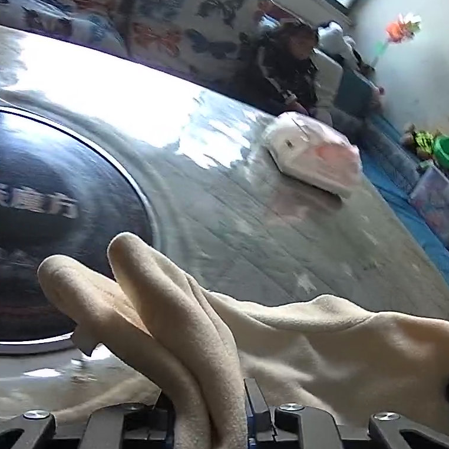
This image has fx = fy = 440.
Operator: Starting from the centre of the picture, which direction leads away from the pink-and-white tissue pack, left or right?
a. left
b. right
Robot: a
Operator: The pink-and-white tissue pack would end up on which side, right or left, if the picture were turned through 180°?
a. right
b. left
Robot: b
